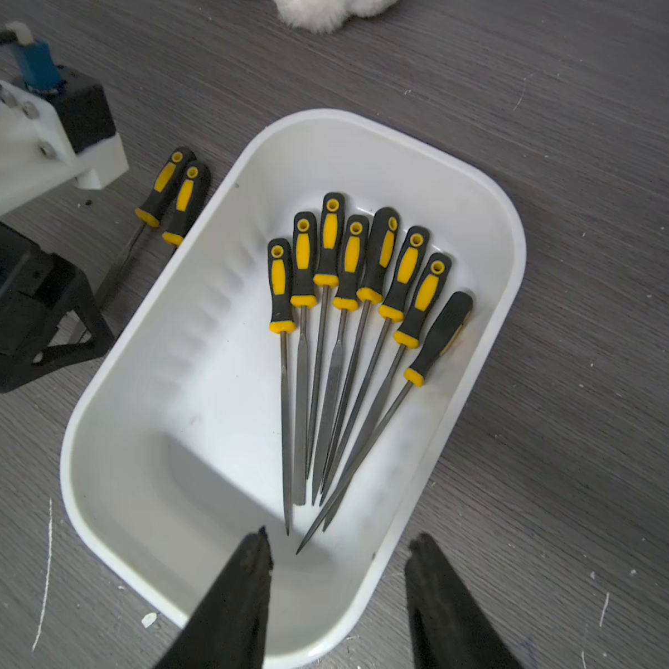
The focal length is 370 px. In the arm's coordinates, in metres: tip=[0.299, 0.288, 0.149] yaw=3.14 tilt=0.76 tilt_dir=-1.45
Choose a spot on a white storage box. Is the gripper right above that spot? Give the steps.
White storage box: at (172, 444)
Where the gripper would land: (371, 497)
Gap right in the picture ≈ -0.125 m
Gap up in the picture ≈ 0.028 m
Picture right, in the arm's axes = (cos(yaw), sin(yaw)) = (cos(3.14), sin(3.14)) = (-1.000, 0.002)
Picture up, in the arm's axes = (-sin(yaw), cos(yaw)) = (-0.002, -1.000)
Move = gap right × picture right + gap up × picture up = -0.125 × (-1.000, 0.002) + 0.028 × (-0.002, -1.000) = (0.125, -0.028) m
New position = tip + move = (0.299, 0.288) + (0.125, -0.028) = (0.424, 0.260) m
Length of the move = √(0.125² + (-0.028)²) = 0.128 m
Lined up (within 0.02 m)? 0.128 ≥ 0.02, so no
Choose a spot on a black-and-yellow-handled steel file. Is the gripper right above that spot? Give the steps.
Black-and-yellow-handled steel file: at (280, 270)
Where the gripper would land: (371, 497)
Gap right in the picture ≈ -0.055 m
Gap up in the picture ≈ 0.127 m
Picture right, in the arm's axes = (cos(yaw), sin(yaw)) = (cos(3.14), sin(3.14)) = (-1.000, 0.002)
Picture up, in the arm's axes = (-sin(yaw), cos(yaw)) = (-0.002, -1.000)
Move = gap right × picture right + gap up × picture up = -0.055 × (-1.000, 0.002) + 0.127 × (-0.002, -1.000) = (0.055, -0.127) m
New position = tip + move = (0.299, 0.288) + (0.055, -0.127) = (0.354, 0.161) m
Length of the move = √(0.055² + (-0.127)²) = 0.138 m
Lined up (within 0.02 m)? 0.138 ≥ 0.02, so no
